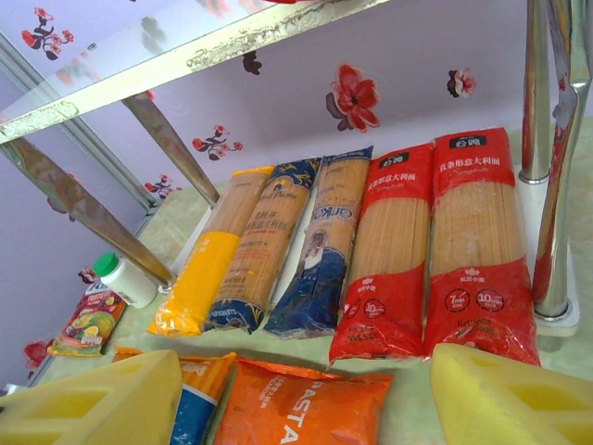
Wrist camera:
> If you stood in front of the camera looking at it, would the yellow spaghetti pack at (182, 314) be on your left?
no
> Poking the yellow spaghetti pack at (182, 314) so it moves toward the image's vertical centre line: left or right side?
left
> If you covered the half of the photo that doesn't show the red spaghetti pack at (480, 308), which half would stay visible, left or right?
right
